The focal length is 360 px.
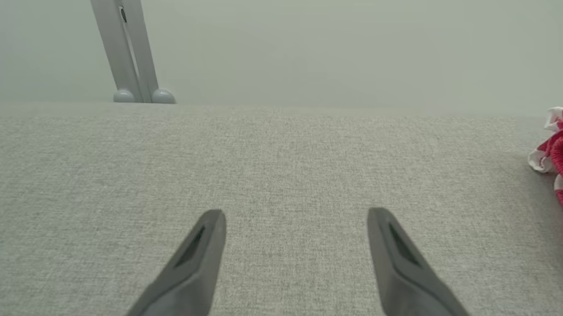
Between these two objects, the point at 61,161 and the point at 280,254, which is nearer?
the point at 280,254

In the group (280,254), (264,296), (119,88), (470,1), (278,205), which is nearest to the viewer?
(264,296)

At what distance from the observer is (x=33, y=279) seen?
171 millimetres

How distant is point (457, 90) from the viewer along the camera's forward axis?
0.66 meters

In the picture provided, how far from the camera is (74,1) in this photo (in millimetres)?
581

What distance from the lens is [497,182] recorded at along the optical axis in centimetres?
25.3

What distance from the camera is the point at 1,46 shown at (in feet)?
2.02

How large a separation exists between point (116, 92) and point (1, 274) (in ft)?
1.79

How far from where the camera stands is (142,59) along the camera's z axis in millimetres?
636

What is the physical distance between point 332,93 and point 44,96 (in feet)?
1.75

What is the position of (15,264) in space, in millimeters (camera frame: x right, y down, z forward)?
(-137, 55, 177)

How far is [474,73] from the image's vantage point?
2.109ft

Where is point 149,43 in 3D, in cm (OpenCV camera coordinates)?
(-22.1, -19.0, 61.8)

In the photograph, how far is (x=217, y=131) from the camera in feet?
1.00

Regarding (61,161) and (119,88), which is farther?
(119,88)

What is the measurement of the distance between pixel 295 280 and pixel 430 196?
0.381ft

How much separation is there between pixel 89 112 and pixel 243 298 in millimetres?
252

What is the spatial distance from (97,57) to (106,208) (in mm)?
511

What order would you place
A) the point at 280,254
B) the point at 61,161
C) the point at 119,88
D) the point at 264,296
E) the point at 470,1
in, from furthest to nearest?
the point at 119,88, the point at 470,1, the point at 61,161, the point at 280,254, the point at 264,296

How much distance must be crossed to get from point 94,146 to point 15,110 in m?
0.12

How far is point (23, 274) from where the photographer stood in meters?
0.17

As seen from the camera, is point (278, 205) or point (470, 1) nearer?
point (278, 205)

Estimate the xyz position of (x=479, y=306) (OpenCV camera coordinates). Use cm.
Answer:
(9.7, 7.2, 16.8)
